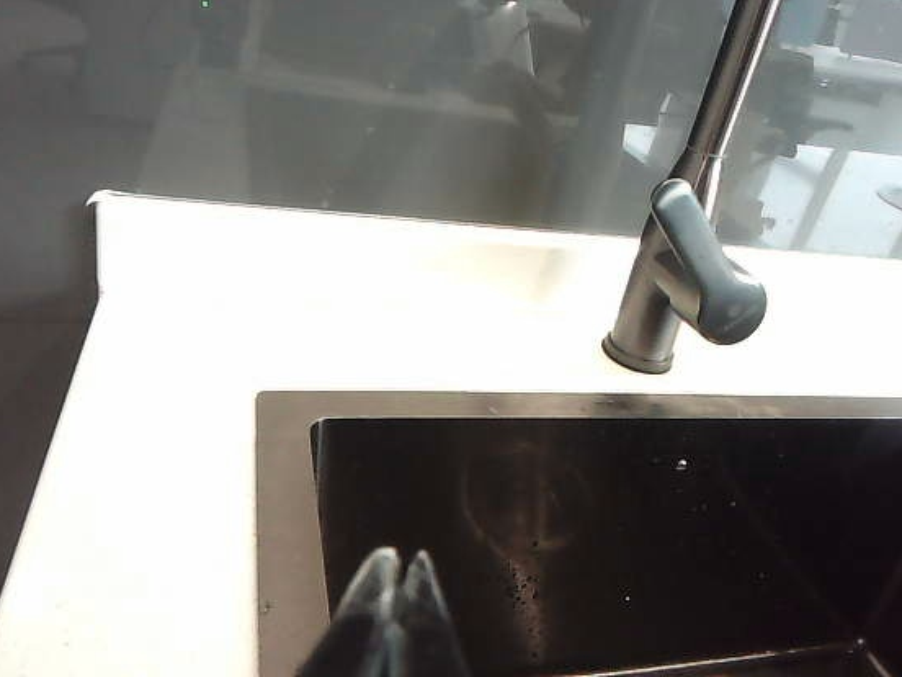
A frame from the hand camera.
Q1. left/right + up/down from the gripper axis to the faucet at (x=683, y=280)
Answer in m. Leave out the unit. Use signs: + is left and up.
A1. (-0.122, -0.117)

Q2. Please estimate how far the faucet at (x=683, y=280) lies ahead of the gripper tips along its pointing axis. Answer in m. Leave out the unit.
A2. 0.299

